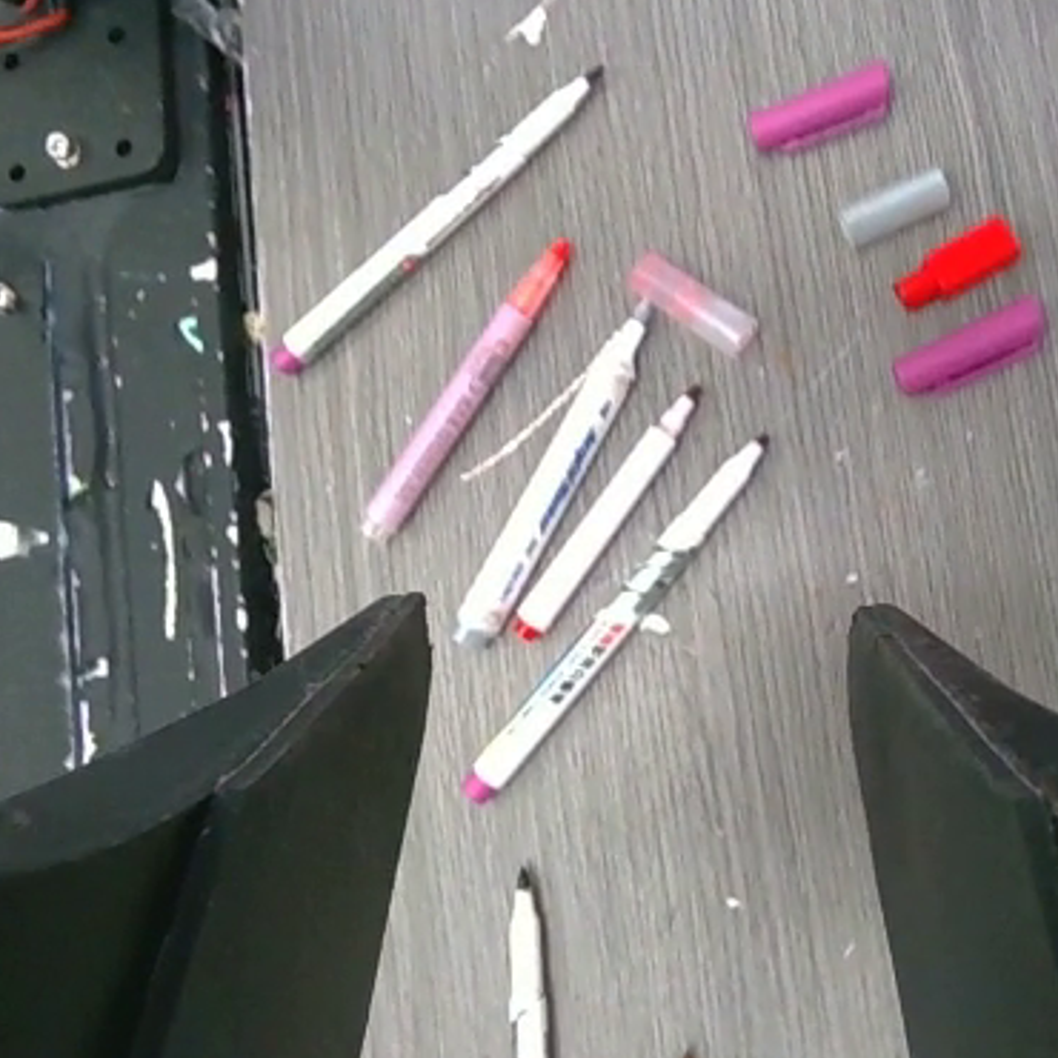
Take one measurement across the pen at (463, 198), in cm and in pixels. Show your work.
Physical size: about 13.4 cm
Edges: (274, 368), (598, 79)
Size in the image = sqrt((598 - 274)^2 + (368 - 79)^2) = 434 px
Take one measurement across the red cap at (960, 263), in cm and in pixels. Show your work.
Physical size: about 3.5 cm
Edges: (898, 296), (1014, 235)
Size in the image = sqrt((1014 - 898)^2 + (296 - 235)^2) = 131 px
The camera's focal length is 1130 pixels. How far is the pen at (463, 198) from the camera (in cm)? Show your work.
Distance from the camera = focal length * physical size / size in the image = 1130 * 13.4 / 434 = 34.9 cm
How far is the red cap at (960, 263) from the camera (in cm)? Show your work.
Distance from the camera = focal length * physical size / size in the image = 1130 * 3.5 / 131 = 30.2 cm
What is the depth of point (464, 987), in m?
0.320
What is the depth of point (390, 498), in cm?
33.2
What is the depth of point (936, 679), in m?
0.111
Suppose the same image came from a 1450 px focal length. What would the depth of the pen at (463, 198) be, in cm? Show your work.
Distance from the camera = focal length * physical size / size in the image = 1450 * 13.4 / 434 = 44.8 cm
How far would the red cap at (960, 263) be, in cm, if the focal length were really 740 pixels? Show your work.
Distance from the camera = focal length * physical size / size in the image = 740 * 3.5 / 131 = 19.8 cm
